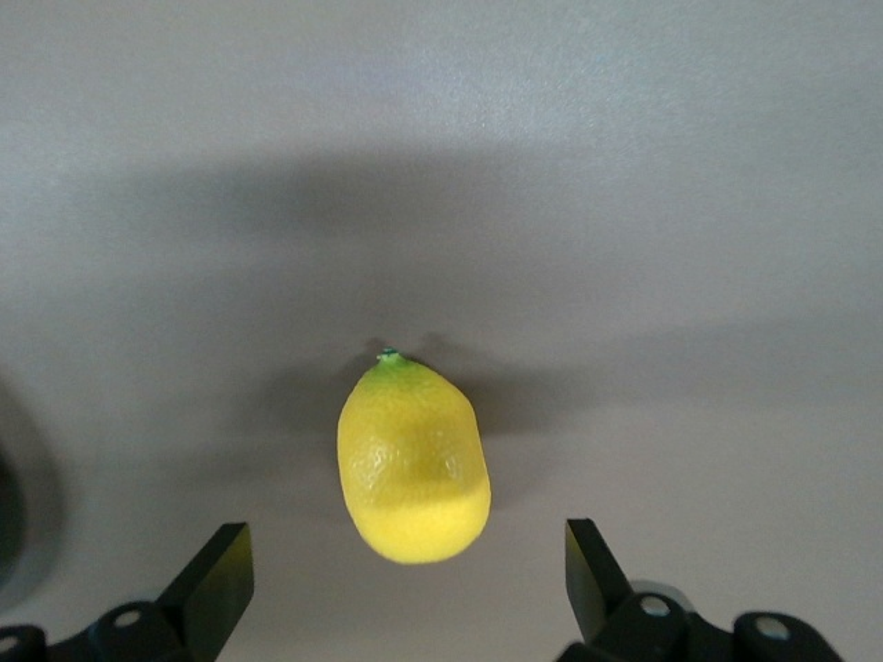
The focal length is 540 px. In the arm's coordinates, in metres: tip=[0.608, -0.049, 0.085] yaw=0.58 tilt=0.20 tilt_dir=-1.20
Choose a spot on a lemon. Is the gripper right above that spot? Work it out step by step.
Lemon: at (413, 462)
Going straight down, the gripper lands at: (417, 468)
Gap right in the picture ≈ -0.001 m
Gap up in the picture ≈ 0.002 m
Picture right, in the arm's axes = (cos(yaw), sin(yaw)) = (cos(0.58), sin(0.58)) = (0.836, 0.548)
Picture up, in the arm's axes = (-sin(yaw), cos(yaw)) = (-0.548, 0.836)
Move = gap right * picture right + gap up * picture up = -0.001 * (0.836, 0.548) + 0.002 * (-0.548, 0.836) = (-0.002, 0.001) m
Target = tip + move = (0.608, -0.049) + (-0.002, 0.001) = (0.606, -0.048) m
Length of the move = sqrt((-0.002)^2 + 0.001^2) = 0.002 m
Lined up (within 0.02 m)? 0.002 < 0.02, so yes
